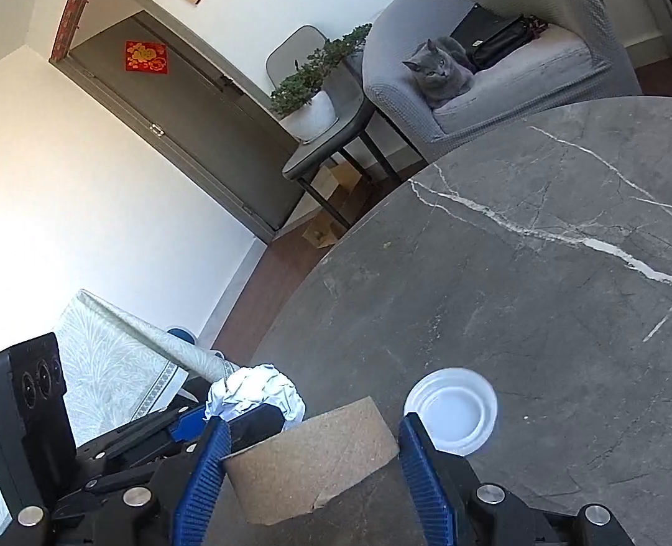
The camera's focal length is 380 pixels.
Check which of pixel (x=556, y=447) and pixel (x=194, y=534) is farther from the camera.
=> pixel (x=556, y=447)
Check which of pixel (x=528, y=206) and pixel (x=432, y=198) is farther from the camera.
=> pixel (x=432, y=198)
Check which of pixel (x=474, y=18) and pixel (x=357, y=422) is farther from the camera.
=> pixel (x=474, y=18)
